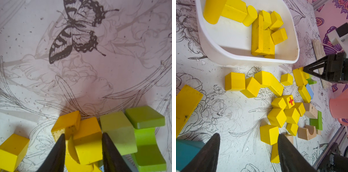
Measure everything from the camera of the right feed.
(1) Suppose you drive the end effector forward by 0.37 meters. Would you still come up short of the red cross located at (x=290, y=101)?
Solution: No.
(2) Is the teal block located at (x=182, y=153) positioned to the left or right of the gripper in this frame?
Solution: left
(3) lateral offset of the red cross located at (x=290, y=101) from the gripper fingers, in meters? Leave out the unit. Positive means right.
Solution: 0.110
